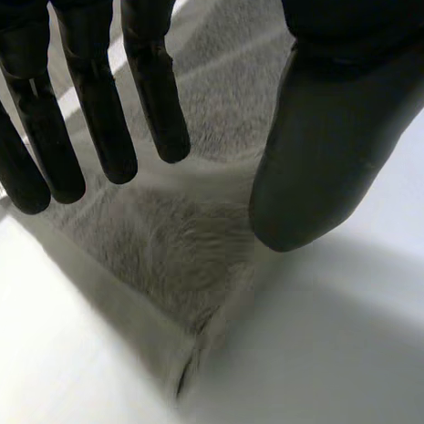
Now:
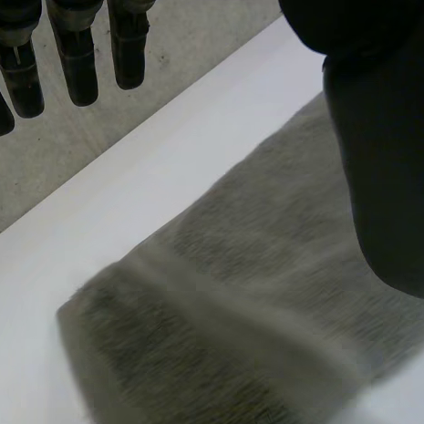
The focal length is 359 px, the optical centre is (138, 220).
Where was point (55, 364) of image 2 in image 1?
[30, 247]
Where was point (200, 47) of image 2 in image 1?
out of view
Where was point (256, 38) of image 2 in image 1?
out of view
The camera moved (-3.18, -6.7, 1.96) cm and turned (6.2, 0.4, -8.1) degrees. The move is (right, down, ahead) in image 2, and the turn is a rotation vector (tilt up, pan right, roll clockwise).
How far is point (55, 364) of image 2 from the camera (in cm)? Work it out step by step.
Match in image 1: (30, 247)
Lens distortion: small
With the camera's turn undone = (30, 247) rotated by (-6.2, -0.4, 8.1) degrees = (20, 271)
Disparity in y = 271 - 364 = -93 px
Pixels from centre = 271 - 220 = 51 px
Depth = (focal length * move down - pixels from centre * move ahead) / disparity = (359 * (-6.7) - 51 * 1.96) / (-93) = (-2405.3 - 99.96) / (-93) = -2505.26 / (-93) = 26.9 cm
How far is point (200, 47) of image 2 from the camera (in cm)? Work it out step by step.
Match in image 1: out of view, so can't triangulate
Estimated depth ~ 72.8 cm
